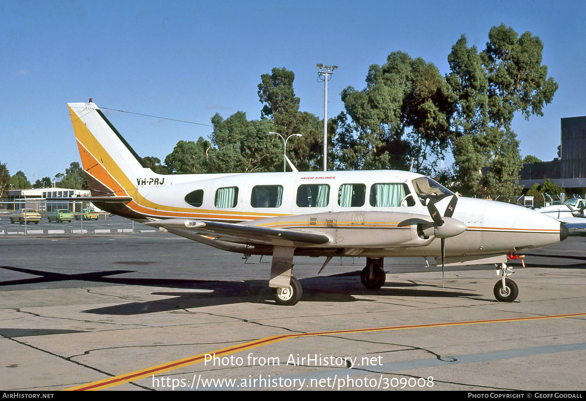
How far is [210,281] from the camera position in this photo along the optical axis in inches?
682

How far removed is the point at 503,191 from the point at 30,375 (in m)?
45.4

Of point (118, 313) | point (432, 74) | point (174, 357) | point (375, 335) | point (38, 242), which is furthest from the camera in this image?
point (432, 74)

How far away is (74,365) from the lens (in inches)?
289

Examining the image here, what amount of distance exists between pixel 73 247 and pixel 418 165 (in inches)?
1281

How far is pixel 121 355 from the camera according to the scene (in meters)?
7.97

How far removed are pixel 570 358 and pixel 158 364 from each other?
17.5 feet

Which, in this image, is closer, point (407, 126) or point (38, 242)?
point (38, 242)

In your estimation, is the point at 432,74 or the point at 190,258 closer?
the point at 190,258

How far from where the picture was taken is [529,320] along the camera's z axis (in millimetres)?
10711

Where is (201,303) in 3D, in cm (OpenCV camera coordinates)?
(-205, 232, 1316)

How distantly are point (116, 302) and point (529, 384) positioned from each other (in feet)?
31.4

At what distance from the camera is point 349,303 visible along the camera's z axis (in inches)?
523

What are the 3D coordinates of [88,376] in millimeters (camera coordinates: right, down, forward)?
(-2374, 2044, 6805)

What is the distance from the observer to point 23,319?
36.2 ft

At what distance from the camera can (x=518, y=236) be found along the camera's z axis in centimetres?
1264

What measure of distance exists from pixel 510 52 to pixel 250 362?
48.2 metres

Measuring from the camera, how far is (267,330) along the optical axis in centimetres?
993

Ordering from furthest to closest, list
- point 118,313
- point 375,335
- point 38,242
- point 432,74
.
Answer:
point 432,74
point 38,242
point 118,313
point 375,335

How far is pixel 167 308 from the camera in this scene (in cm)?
1253

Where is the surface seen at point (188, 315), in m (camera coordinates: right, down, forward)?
(-2.07, 2.27, 11.61)

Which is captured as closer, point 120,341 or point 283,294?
point 120,341

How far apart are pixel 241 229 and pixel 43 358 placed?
484cm
